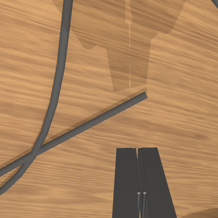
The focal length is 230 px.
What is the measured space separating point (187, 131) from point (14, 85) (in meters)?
0.141

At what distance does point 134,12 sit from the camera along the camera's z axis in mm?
141

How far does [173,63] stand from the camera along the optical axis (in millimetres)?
161

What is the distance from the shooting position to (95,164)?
0.196m

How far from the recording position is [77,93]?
6.35 inches

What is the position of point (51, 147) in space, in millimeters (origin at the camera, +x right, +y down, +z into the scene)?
(-43, 30, 174)

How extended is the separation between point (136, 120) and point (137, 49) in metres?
0.057

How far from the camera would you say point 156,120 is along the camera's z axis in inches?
7.21

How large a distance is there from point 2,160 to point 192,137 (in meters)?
0.158

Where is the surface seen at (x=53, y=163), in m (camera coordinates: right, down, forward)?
(-0.045, 0.044, 0.188)

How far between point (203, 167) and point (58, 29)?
18.3 cm

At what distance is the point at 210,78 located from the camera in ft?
0.565

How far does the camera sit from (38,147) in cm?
17.2

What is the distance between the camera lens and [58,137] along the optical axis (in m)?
0.173

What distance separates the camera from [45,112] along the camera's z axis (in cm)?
16.4

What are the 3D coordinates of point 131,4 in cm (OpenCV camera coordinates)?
(1.4, -6.4, 13.8)

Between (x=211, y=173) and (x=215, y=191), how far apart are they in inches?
1.19
